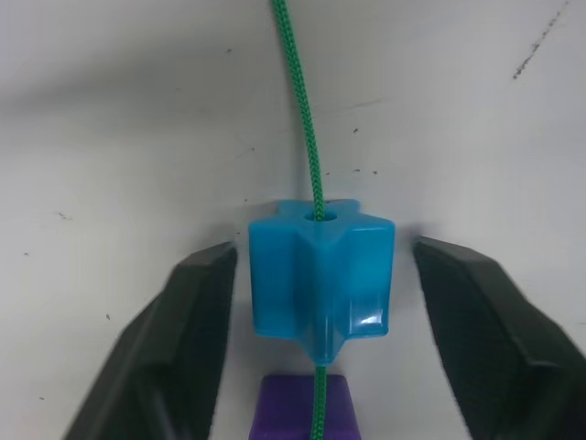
Grasp planning: width of the sky blue block at (320,274)?
(a) 47mm (b) 66mm (c) 33mm
=> c
Pick the nearer of the purple block at (286,398) and the sky blue block at (320,274).
(a) the sky blue block (b) the purple block
=> a
